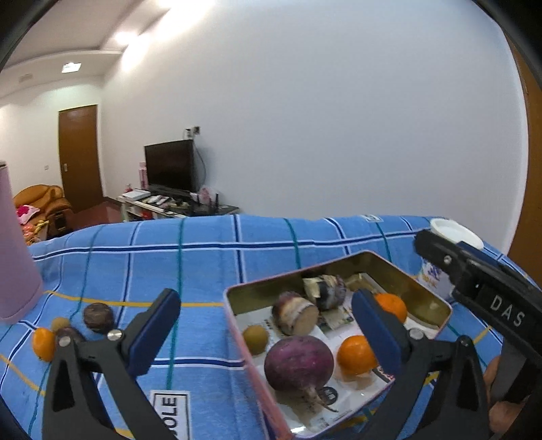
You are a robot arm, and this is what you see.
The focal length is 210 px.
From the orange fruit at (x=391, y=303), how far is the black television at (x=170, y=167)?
roughly 1906 millimetres
